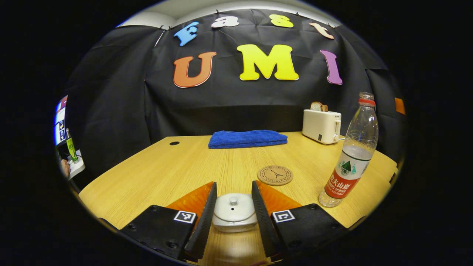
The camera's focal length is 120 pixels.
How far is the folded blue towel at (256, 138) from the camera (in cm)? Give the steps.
True span ≈ 32.6 cm
Edges: (209, 140), (287, 138)
Span in the image = √((287 - 209)² + (140 - 138)²) = 78 px
Depth = focal length · true span / span in the image = 120 · 32.6 / 78 = 50.2 cm
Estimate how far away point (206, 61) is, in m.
0.58
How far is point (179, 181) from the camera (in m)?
0.24
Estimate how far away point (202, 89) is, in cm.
60.4
